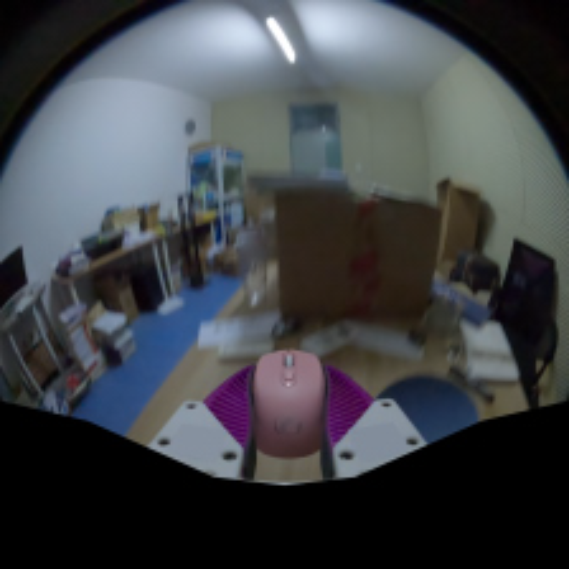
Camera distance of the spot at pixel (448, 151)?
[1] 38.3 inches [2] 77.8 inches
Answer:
2
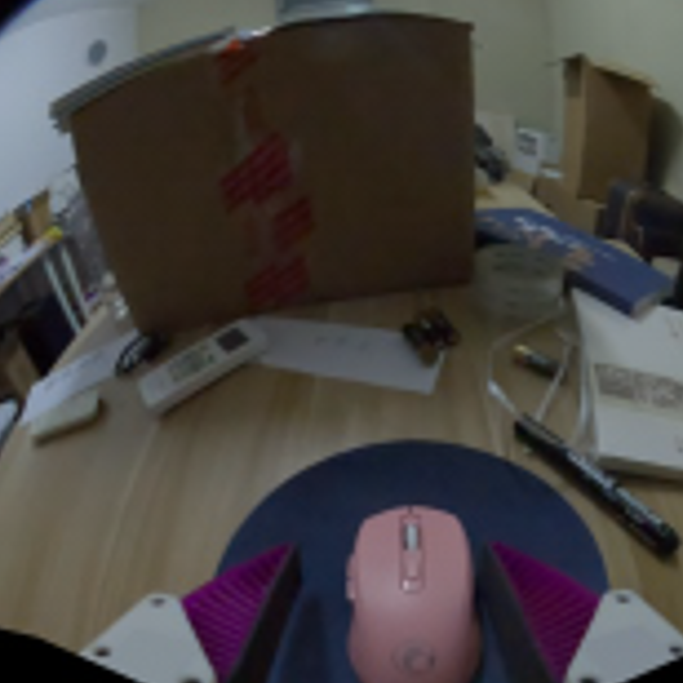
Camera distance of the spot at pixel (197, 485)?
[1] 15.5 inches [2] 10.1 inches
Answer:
2
